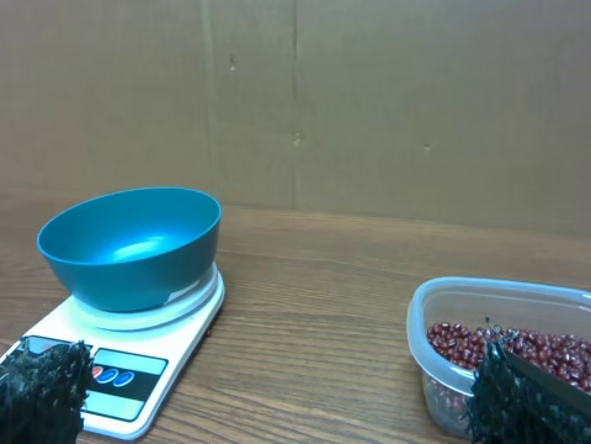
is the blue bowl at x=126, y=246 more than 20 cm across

no

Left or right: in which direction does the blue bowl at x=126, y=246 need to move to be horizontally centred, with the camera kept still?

right

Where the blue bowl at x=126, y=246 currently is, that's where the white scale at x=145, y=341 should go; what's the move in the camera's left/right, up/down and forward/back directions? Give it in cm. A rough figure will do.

left by 6, up by 7 and forward by 11

